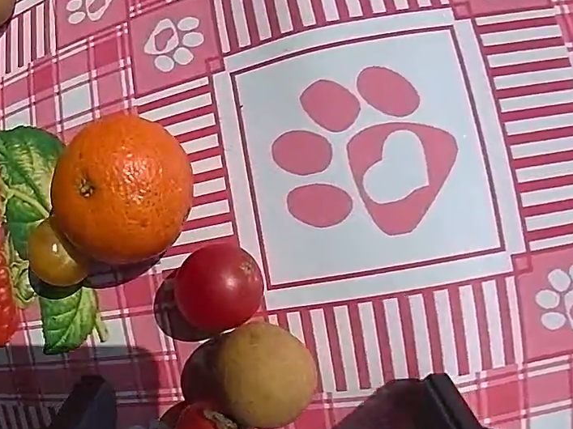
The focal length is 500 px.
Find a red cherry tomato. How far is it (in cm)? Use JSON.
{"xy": [219, 283], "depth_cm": 12.1}
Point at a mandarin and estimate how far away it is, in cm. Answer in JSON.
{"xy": [124, 181], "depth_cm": 11.4}
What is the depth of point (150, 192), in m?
0.116
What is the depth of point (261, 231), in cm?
13.6
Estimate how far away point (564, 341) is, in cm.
11.5
